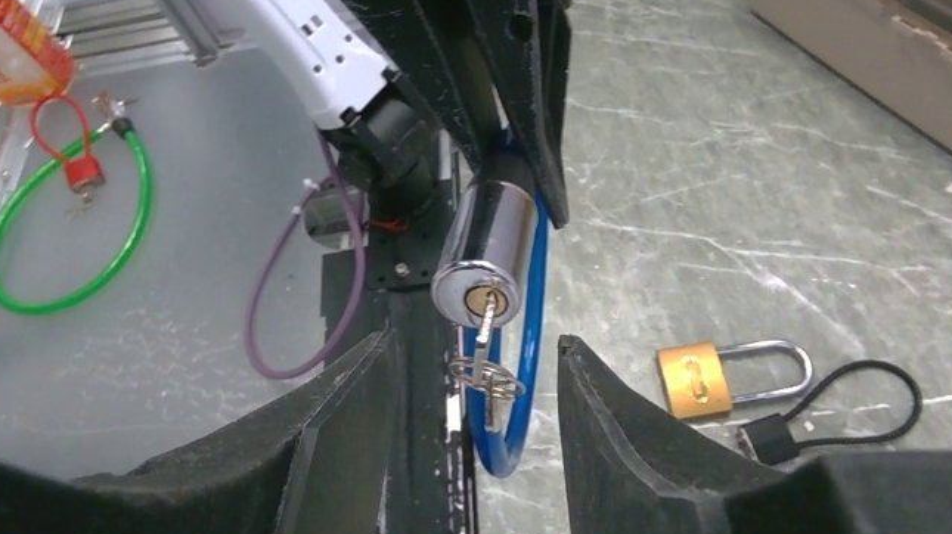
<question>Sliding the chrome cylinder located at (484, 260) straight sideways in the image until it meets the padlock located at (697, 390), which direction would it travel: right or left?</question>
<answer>right</answer>
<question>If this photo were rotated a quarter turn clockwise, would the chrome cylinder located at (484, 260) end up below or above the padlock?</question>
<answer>above</answer>
